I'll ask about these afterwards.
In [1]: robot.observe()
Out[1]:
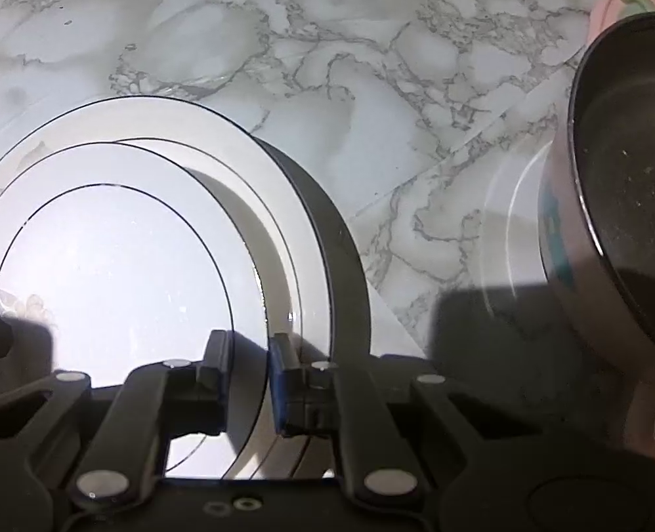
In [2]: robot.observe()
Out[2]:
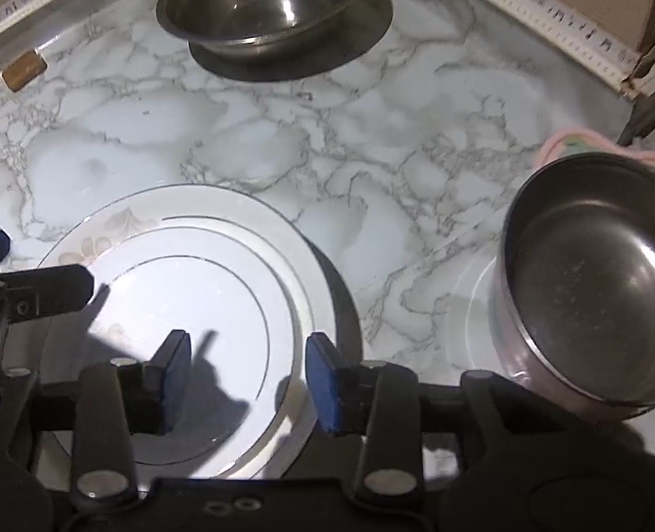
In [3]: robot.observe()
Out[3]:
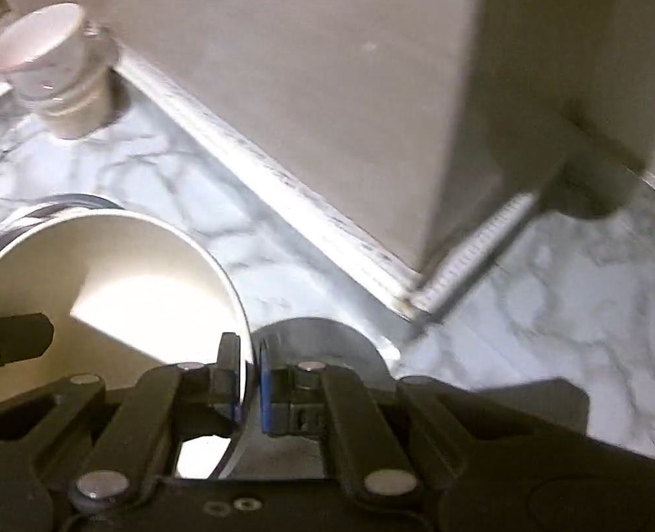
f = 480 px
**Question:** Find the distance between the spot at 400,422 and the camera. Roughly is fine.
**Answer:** 3 inches

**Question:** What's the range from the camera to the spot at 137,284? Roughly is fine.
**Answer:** 7 inches

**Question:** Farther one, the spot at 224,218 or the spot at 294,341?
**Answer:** the spot at 224,218

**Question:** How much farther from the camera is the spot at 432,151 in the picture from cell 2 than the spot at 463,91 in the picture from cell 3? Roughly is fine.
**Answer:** 6 inches

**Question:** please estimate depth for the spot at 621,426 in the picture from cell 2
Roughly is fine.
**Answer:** 9 inches

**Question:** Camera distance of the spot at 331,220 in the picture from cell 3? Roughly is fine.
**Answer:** 13 inches

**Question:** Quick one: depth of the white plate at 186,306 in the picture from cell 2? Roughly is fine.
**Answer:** 11 inches

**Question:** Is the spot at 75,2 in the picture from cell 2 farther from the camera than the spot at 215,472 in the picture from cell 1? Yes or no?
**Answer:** yes

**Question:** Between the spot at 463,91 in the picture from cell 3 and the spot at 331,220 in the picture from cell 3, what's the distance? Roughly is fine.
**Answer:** 7 inches

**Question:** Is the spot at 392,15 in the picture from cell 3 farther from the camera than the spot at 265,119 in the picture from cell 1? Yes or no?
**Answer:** no

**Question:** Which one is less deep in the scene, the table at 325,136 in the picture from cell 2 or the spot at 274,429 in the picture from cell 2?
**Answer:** the spot at 274,429 in the picture from cell 2

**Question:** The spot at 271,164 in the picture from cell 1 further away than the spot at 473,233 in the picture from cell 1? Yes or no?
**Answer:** no

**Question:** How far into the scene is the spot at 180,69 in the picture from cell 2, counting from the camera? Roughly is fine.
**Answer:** 16 inches

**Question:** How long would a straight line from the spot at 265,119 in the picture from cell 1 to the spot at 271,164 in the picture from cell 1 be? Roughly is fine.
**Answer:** 3 inches

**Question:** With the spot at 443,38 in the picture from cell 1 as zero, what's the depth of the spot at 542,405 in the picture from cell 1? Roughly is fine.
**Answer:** -2 inches

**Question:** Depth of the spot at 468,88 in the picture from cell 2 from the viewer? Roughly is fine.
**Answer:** 14 inches

